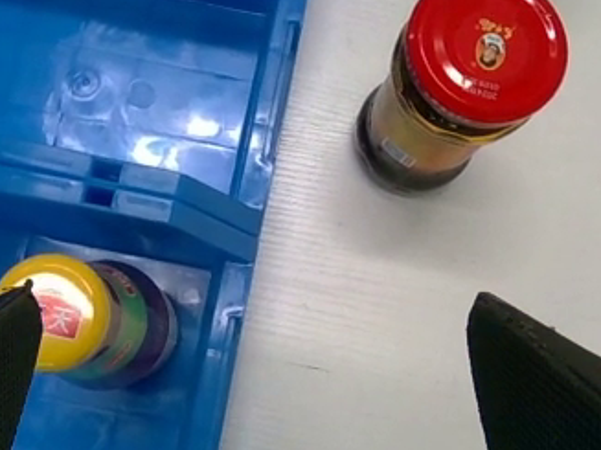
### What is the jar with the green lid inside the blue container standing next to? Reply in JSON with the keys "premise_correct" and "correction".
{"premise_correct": false, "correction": "The jar inside the blue container has a yellow lid, not a green one."}

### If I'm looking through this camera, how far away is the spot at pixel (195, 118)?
40.8 centimeters

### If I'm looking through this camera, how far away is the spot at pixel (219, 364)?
33.3 centimeters

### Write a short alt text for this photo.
Two lidded jars are seen from above, one in a blue plastic container and the other on a pale surface.

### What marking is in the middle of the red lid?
It has a small portrait of a person's face with gold-coloured writing around it.

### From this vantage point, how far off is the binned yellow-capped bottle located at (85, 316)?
19.9 centimeters

